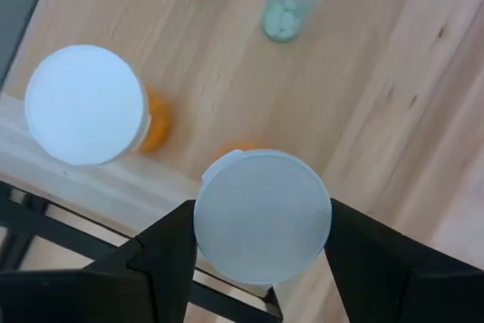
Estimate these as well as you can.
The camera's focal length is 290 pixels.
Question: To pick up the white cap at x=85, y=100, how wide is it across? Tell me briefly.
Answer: 1.7 inches, roughly.

